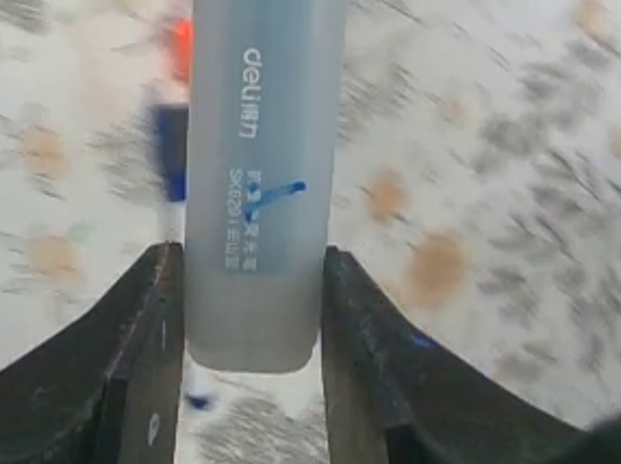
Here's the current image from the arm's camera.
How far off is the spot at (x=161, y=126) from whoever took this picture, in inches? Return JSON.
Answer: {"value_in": 11.3}
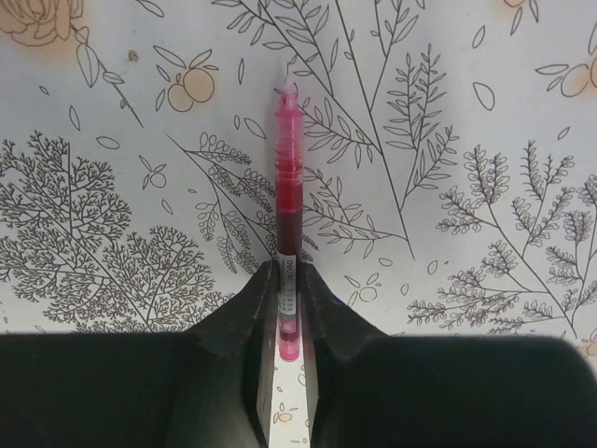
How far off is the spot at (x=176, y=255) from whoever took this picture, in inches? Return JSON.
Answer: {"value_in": 5.8}
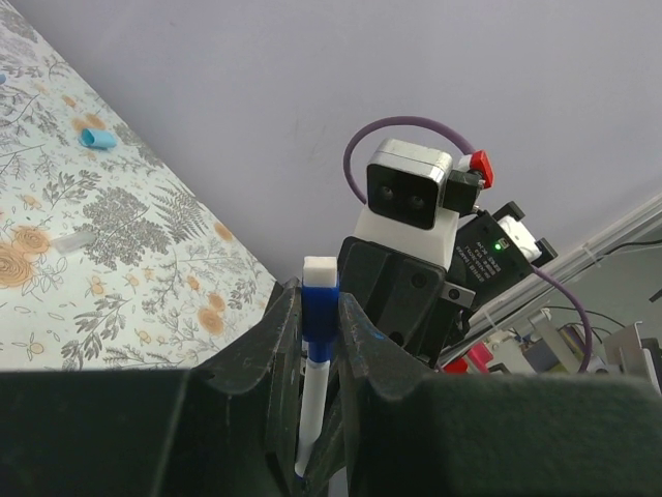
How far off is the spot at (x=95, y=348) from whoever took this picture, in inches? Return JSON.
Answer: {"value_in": 13.1}
